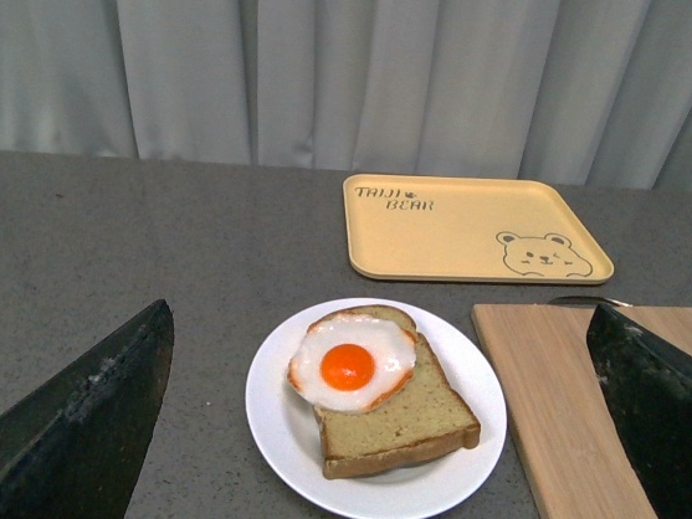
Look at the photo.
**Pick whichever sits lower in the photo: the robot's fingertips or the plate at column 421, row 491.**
The plate at column 421, row 491

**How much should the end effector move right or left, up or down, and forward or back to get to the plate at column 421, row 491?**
Right: 0.049 m, down: 0.244 m, forward: 0.114 m

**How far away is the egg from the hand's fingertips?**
About 0.276 m

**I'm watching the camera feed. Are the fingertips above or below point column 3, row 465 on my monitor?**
Above

